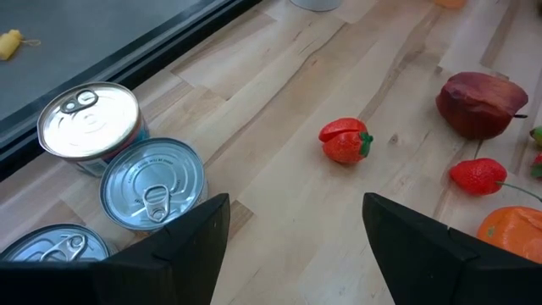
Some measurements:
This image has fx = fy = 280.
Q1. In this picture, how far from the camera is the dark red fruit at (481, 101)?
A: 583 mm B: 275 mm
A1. B

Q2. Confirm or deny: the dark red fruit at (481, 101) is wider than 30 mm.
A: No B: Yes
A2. B

